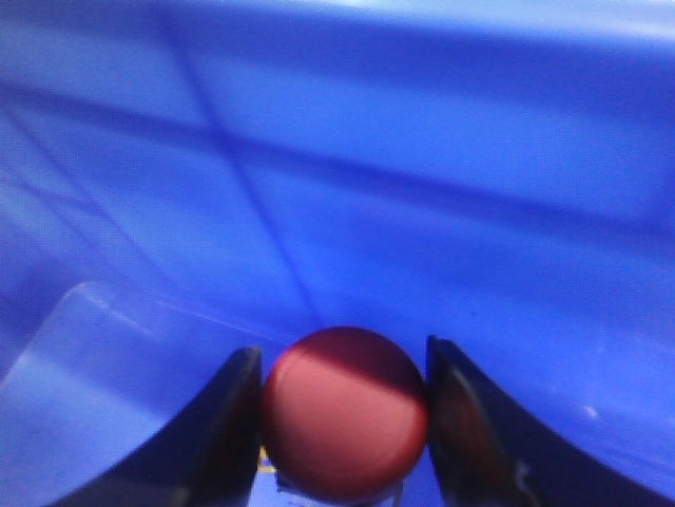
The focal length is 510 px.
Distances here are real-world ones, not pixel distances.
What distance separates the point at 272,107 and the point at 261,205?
33 mm

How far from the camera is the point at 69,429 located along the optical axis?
197 millimetres

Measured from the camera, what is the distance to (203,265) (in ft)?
0.52

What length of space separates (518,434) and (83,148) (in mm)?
106

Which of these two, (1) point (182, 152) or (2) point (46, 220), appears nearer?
(1) point (182, 152)

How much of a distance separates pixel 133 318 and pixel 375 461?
15.3cm

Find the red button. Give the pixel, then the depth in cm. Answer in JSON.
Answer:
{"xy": [345, 415], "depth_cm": 9.8}

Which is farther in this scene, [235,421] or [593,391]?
[593,391]

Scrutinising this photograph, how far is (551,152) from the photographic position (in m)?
0.06

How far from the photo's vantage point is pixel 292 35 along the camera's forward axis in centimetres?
6.4

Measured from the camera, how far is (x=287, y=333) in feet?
0.60

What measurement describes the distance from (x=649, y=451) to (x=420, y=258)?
3.77 inches

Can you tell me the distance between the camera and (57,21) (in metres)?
0.08

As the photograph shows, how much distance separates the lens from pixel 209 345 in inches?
8.06

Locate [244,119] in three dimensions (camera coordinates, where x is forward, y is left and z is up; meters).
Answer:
(0.083, 0.016, 0.020)

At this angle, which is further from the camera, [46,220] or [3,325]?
[3,325]

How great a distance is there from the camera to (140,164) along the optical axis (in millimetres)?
113

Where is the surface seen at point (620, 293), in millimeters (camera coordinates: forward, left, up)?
(83, -45, -8)
